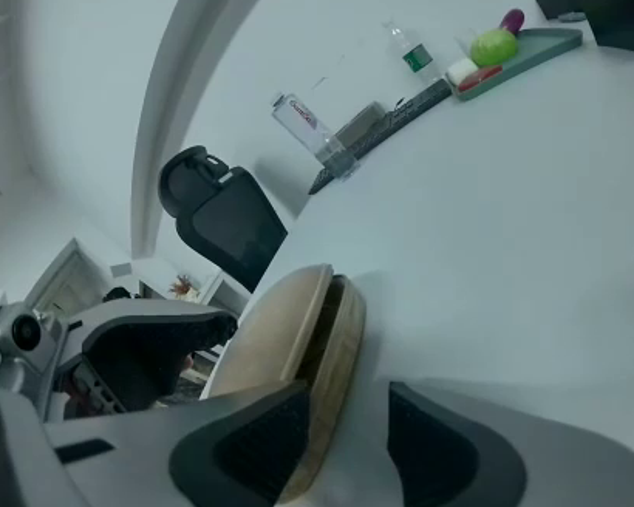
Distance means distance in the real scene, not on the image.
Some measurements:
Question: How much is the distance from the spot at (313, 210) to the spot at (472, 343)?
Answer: 47 centimetres

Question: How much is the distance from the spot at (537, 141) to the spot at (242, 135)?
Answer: 102 centimetres

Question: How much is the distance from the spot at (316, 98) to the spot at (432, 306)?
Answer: 82 centimetres

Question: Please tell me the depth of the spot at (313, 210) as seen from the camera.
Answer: 54 centimetres

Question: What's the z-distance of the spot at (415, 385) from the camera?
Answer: 10 centimetres

